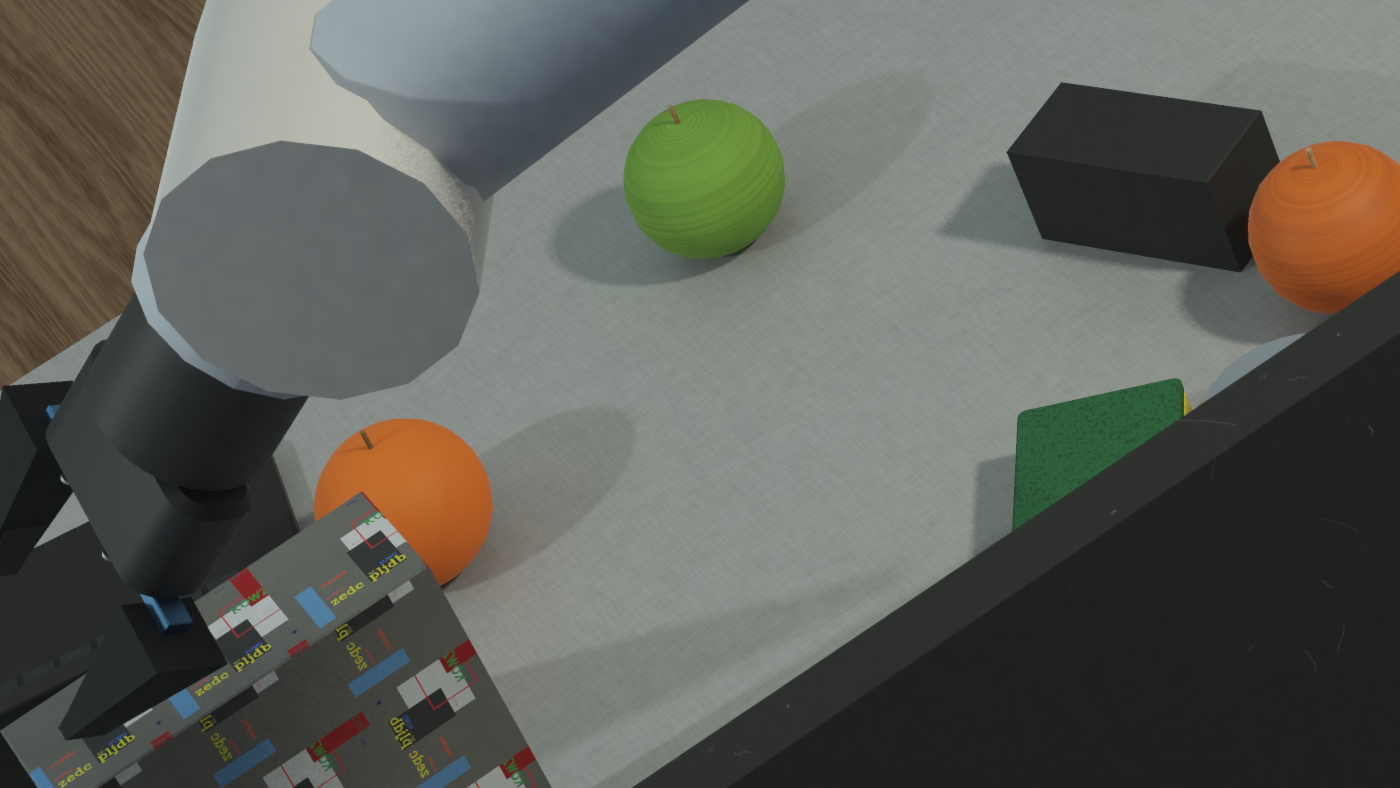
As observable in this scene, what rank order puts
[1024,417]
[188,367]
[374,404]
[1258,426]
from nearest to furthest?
[1258,426] → [188,367] → [1024,417] → [374,404]

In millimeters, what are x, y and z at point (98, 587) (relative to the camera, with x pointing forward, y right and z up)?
(2122, -283, -91)

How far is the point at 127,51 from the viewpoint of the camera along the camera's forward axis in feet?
12.258

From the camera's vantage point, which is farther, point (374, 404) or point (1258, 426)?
point (374, 404)

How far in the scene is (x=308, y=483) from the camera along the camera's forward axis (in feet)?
7.034

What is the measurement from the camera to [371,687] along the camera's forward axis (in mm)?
1756

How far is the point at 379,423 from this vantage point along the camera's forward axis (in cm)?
204.0

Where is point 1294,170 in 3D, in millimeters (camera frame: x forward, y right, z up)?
(1938, 255, 96)

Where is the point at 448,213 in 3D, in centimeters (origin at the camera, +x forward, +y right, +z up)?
(137.7, -7.7, 5.5)

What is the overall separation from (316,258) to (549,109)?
0.088 meters

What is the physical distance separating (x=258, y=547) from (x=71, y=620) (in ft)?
0.314

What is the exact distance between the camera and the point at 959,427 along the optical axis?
2.003 m

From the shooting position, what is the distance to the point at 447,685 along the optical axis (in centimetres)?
177.3

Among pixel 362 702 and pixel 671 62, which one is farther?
pixel 671 62

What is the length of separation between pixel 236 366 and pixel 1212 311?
27.03 inches

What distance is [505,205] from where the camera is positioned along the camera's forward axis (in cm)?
225.5

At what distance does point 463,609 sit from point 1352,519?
898 mm

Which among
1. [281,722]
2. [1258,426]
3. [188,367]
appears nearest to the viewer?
[1258,426]

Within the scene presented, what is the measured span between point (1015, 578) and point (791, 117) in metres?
1.095

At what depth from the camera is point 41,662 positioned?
82.51 inches

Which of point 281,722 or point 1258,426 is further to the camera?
point 281,722

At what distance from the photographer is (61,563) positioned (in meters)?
2.147

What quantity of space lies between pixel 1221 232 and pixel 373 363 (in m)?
0.670
